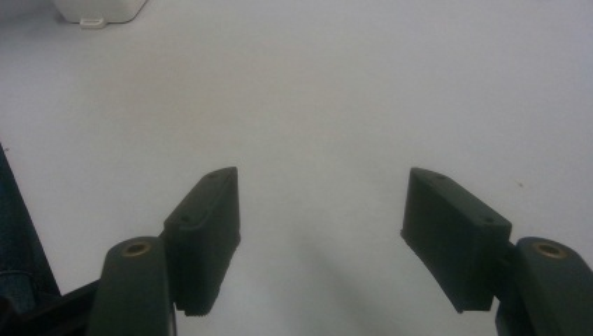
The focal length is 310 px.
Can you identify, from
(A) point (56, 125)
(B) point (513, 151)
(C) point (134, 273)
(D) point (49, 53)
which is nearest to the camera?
(C) point (134, 273)

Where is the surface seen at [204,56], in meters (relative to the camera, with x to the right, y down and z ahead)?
(-0.076, -0.092, 0.252)

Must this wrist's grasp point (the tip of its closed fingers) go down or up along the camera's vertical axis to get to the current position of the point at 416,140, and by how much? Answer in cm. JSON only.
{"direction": "up", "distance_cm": 2.4}

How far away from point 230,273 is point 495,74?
24.0cm

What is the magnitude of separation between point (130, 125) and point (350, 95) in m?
0.157

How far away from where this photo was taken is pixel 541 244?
0.226 ft

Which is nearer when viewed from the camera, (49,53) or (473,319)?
(473,319)

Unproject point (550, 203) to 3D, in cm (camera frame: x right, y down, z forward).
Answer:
(14.5, 2.1, 17.2)

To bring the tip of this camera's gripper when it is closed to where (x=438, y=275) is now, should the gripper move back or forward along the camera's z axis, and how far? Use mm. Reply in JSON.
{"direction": "back", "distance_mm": 26}

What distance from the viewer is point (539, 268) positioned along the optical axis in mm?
62

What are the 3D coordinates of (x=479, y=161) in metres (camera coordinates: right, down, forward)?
(0.114, -0.004, 0.189)

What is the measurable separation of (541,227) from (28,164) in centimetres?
31.0

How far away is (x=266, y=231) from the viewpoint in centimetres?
16.6

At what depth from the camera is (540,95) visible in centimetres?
22.0

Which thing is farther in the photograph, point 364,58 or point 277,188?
point 364,58

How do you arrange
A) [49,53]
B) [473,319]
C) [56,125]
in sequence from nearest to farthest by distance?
1. [473,319]
2. [56,125]
3. [49,53]

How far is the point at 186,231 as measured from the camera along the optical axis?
0.225ft

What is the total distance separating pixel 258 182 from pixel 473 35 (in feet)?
0.754

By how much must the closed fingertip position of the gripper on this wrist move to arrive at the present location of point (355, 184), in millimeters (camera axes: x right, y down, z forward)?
(27, 3, 69)

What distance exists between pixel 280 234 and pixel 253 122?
0.275 ft

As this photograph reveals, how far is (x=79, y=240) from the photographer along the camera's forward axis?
0.543 ft

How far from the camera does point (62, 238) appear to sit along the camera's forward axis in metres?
0.166

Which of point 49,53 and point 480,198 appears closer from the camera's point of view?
point 480,198

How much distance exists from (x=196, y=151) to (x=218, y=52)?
0.104 m

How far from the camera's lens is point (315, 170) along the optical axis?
7.38 inches

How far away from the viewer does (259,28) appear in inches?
10.72

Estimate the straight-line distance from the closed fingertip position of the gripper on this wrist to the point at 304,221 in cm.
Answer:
6.1
